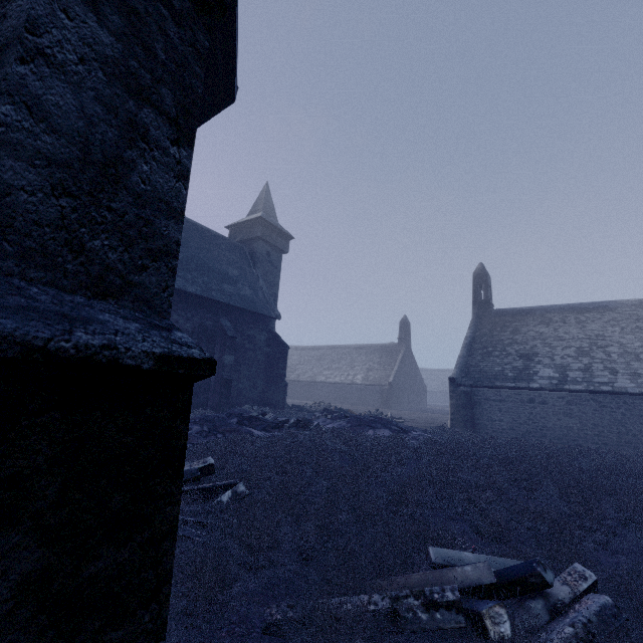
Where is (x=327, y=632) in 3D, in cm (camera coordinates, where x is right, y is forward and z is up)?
(4, 256, -248)

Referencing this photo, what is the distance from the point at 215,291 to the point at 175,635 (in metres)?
19.1

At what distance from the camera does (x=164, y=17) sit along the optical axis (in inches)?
51.8

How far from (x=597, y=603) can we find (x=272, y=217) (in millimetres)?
29452

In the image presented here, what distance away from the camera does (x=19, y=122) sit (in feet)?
2.71

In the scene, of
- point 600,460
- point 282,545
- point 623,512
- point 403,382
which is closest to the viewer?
point 282,545

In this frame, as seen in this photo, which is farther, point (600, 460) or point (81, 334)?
point (600, 460)

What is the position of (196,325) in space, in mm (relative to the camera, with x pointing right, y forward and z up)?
(-7331, 18844, -206)

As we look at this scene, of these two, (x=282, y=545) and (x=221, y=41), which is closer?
(x=282, y=545)

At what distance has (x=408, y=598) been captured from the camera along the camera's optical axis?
8.66ft

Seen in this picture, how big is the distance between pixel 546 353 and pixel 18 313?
24109 mm

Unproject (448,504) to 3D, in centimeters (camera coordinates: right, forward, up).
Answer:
(231, 584, -333)

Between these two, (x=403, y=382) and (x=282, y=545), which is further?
(x=403, y=382)

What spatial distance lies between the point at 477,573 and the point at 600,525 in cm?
409

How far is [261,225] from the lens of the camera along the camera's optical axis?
26391 millimetres

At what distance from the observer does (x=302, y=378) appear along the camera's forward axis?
48.2 metres

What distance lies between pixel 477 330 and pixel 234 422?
19337 mm

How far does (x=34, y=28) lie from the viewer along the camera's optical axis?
869 millimetres

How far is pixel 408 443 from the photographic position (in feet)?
40.6

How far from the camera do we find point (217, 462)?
6.81m

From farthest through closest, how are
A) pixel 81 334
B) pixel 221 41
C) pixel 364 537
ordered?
pixel 221 41
pixel 364 537
pixel 81 334

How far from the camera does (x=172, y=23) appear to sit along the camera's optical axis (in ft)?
4.45

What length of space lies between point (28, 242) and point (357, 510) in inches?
204
